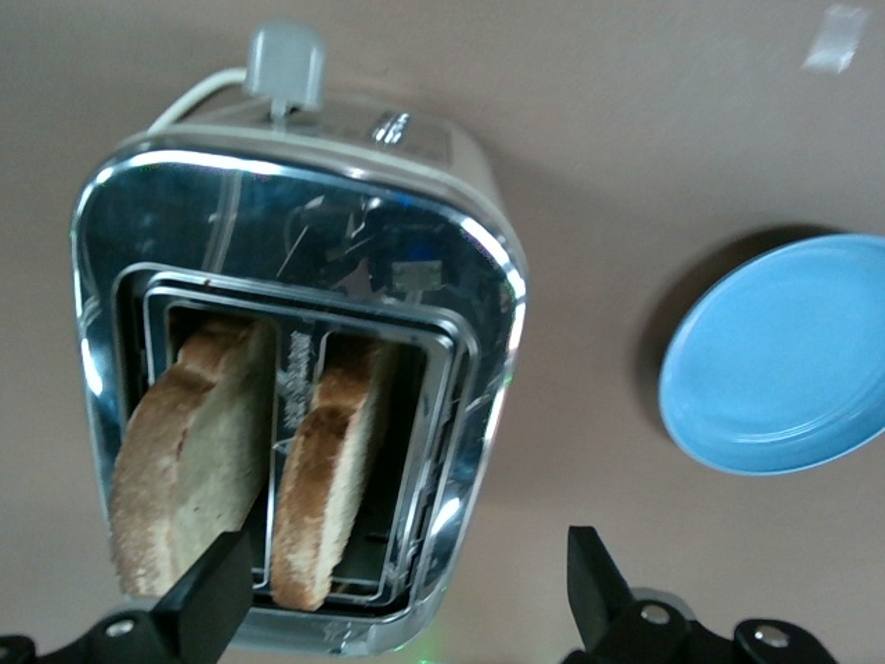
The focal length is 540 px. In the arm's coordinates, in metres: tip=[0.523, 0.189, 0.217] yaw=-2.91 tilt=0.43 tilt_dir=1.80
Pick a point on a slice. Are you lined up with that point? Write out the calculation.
Slice: at (195, 453)
Going straight down, the gripper lands at: (419, 441)
Offset right in the image ≈ -0.070 m
Offset up in the image ≈ 0.020 m, after correcting for the viewing angle (in raw pixels, the point is below the landing spot)
Image right, in the arm's axes = (cos(yaw), sin(yaw)) = (cos(-2.91), sin(-2.91)) = (-0.973, -0.230)
Image up, in the arm's axes = (-sin(yaw), cos(yaw)) = (0.230, -0.973)
Move = offset right × image right + offset up × image up = -0.070 × (-0.973, -0.230) + 0.020 × (0.230, -0.973) = (0.073, -0.003) m
New position = tip + move = (0.523, 0.189) + (0.073, -0.003) = (0.596, 0.186) m
Length of the move = √(0.073² + (-0.003)²) = 0.073 m
Lined up (within 0.02 m)? 0.073 ≥ 0.02, so no
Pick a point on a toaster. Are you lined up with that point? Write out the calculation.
Toaster: at (309, 210)
Going straight down, the gripper lands at: (419, 441)
Offset right in the image ≈ -0.029 m
Offset up in the image ≈ 0.089 m
Image right, in the arm's axes = (cos(yaw), sin(yaw)) = (cos(-2.91), sin(-2.91)) = (-0.973, -0.230)
Image up, in the arm's axes = (-sin(yaw), cos(yaw)) = (0.230, -0.973)
Move = offset right × image right + offset up × image up = -0.029 × (-0.973, -0.230) + 0.089 × (0.230, -0.973) = (0.049, -0.080) m
New position = tip + move = (0.523, 0.189) + (0.049, -0.080) = (0.572, 0.109) m
Length of the move = √(0.049² + (-0.080)²) = 0.094 m
Lined up (within 0.02 m)? 0.094 ≥ 0.02, so no
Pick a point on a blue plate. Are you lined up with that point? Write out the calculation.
Blue plate: at (772, 374)
Going straight down, the gripper lands at: (419, 441)
Offset right in the image ≈ 0.255 m
Offset up in the image ≈ -0.090 m, after correcting for the viewing angle (in raw pixels, the point is above the landing spot)
Image right, in the arm's axes = (cos(yaw), sin(yaw)) = (cos(-2.91), sin(-2.91)) = (-0.973, -0.230)
Image up, in the arm's axes = (-sin(yaw), cos(yaw)) = (0.230, -0.973)
Move = offset right × image right + offset up × image up = 0.255 × (-0.973, -0.230) + (-0.090) × (0.230, -0.973) = (-0.269, 0.029) m
New position = tip + move = (0.523, 0.189) + (-0.269, 0.029) = (0.254, 0.218) m
Length of the move = √((-0.269)² + 0.029²) = 0.271 m
Lined up (within 0.02 m)? 0.271 ≥ 0.02, so no
